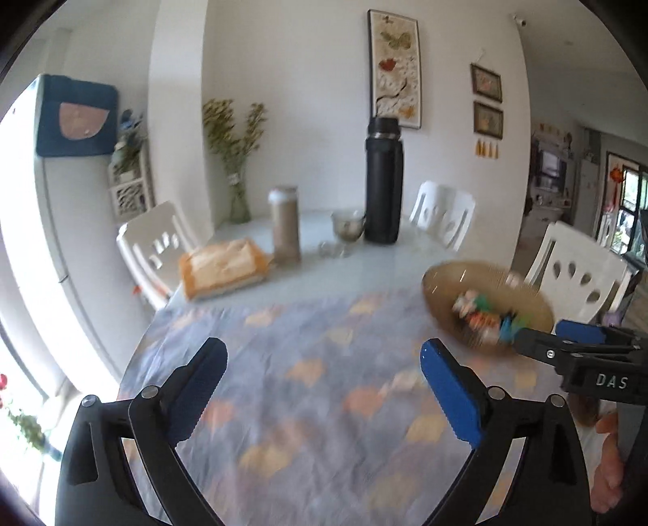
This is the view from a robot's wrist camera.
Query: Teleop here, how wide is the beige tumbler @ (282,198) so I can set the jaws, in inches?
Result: 2.4
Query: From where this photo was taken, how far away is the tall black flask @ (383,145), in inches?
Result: 23.8
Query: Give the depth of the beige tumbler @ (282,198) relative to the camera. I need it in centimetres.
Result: 54.5
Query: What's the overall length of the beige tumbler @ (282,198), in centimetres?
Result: 19.0
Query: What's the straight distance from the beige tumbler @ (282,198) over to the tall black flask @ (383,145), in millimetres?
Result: 320
